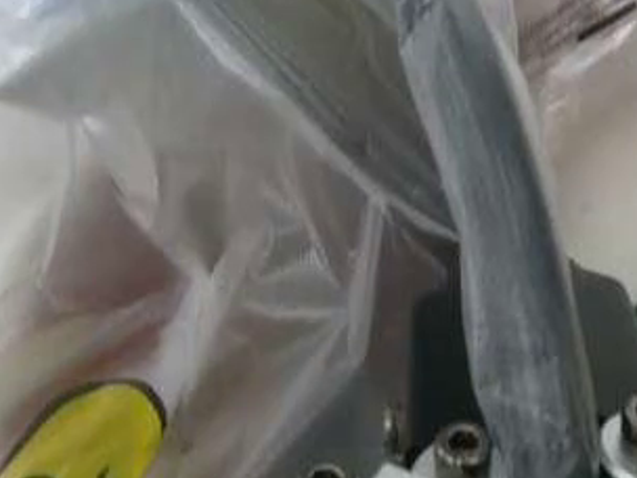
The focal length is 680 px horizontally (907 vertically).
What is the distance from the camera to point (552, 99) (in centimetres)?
38.5

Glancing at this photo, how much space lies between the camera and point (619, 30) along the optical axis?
345mm

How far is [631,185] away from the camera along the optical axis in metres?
0.423

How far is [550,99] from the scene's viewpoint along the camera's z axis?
38.6cm
